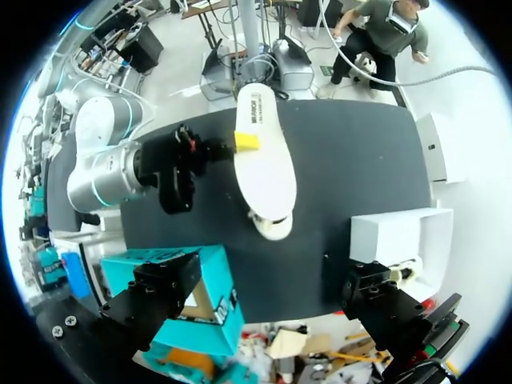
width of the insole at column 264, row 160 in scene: 8.1 centimetres
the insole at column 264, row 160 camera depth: 23.9 centimetres
